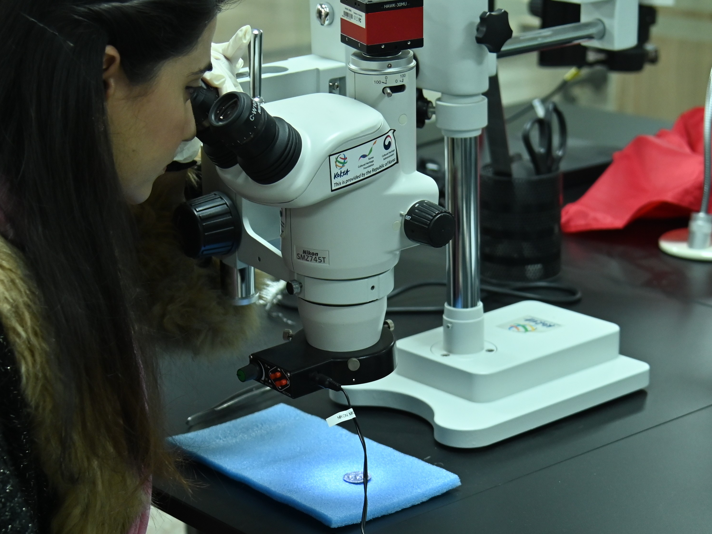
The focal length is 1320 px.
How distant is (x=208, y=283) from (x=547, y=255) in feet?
2.03

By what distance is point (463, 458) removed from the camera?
1.34 m

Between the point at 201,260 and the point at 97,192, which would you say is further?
the point at 201,260

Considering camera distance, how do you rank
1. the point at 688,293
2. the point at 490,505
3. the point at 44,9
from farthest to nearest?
1. the point at 688,293
2. the point at 490,505
3. the point at 44,9

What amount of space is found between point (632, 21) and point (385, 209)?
1.56ft

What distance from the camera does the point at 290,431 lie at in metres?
1.37

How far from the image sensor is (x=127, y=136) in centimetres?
110

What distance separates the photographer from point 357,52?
51.4 inches

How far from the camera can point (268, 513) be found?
48.9 inches

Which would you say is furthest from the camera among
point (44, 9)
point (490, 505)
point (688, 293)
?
point (688, 293)

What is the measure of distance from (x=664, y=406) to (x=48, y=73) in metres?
0.78

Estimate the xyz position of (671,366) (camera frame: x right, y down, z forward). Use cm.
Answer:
(37, 12, 155)

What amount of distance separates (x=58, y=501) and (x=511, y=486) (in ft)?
1.49

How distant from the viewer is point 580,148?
2358 mm

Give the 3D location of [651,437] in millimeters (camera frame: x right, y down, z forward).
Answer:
(304, 176, 1372)

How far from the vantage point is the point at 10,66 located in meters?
1.01

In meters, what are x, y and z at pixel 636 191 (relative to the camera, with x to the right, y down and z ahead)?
(0.43, -0.11, 2.06)

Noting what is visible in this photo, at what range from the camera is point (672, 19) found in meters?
4.85

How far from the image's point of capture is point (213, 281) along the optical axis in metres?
1.38

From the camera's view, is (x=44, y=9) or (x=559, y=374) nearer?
(x=44, y=9)

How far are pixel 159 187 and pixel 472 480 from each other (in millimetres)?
434

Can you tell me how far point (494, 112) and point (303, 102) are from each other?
0.66 m

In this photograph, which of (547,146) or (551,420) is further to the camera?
(547,146)
